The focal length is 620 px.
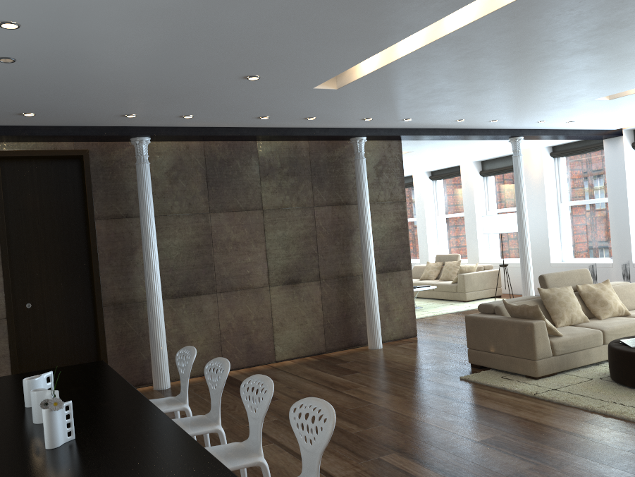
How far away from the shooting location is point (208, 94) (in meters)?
5.81

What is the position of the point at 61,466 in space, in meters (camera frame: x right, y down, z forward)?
(-1.09, 0.96, 2.64)

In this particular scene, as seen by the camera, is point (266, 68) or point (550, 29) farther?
point (266, 68)

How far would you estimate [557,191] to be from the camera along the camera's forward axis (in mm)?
12588

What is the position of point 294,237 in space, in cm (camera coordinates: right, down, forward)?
(-30, -1, 835)

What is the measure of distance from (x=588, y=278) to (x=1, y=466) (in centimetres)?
673

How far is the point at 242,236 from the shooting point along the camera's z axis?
315 inches

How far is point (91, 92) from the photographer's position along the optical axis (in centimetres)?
535

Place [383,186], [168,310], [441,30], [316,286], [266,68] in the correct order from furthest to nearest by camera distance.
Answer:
[383,186] > [316,286] > [168,310] > [266,68] > [441,30]

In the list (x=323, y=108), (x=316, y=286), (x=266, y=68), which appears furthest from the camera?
(x=316, y=286)

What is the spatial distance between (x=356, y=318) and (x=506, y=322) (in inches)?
107

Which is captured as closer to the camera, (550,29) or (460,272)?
(550,29)

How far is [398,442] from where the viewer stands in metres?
4.74

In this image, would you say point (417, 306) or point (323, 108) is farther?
point (417, 306)

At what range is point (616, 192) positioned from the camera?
11.1 meters

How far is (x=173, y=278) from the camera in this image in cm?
757

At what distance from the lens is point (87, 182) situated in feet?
23.4

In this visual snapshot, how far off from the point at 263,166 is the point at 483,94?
114 inches

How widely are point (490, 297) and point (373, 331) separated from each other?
214 inches

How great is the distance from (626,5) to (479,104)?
3118 millimetres

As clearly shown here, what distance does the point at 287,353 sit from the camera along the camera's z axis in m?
8.23

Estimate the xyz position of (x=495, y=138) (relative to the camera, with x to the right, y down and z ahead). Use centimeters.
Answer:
(280, -157, 984)

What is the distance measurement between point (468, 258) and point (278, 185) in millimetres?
7603
